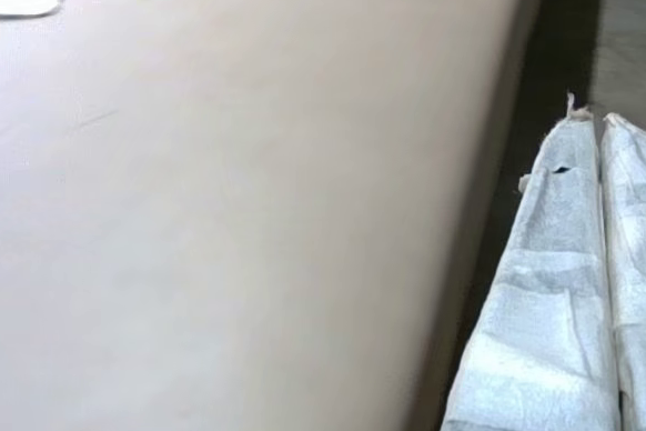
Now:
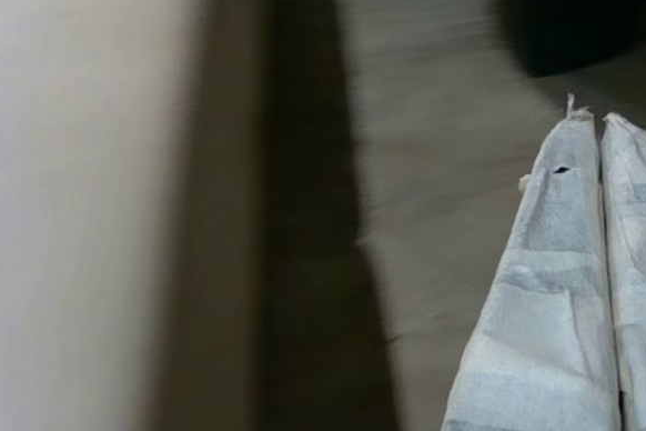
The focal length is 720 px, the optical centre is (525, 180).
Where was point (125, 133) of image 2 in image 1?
[475, 7]
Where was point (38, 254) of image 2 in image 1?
[408, 68]
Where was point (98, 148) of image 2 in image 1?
[455, 11]
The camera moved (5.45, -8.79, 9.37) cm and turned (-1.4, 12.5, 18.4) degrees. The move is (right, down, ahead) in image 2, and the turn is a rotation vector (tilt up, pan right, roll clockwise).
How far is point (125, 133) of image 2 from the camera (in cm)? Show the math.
Same point in image 1: (475, 7)
Lens distortion: small
Without the rotation = (475, 7) rotated by (1.4, -12.5, -18.4) degrees = (255, 32)
Shift in x = 255 − 125 = 130 px
Pixels from centre = 255 − 525 = -270 px
Depth = (focal length × move right − pixels from centre × move ahead) / shift = (720 × 5.45 − (-270) × 9.37) / 130 = (3924 − (-2529.9)) / 130 = 6453.9 / 130 = 49.6 cm
